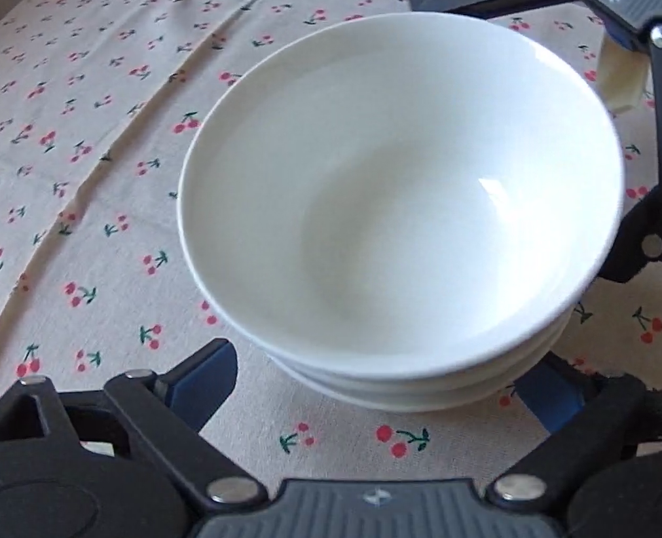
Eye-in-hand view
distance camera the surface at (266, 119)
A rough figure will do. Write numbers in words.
one hundred thirty-eight millimetres
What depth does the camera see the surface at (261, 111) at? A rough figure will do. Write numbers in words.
one hundred thirty-seven millimetres
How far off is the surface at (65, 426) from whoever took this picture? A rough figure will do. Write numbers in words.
seventy-seven millimetres
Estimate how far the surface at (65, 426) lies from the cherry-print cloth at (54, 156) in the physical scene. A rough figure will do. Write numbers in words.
two hundred thirty-two millimetres
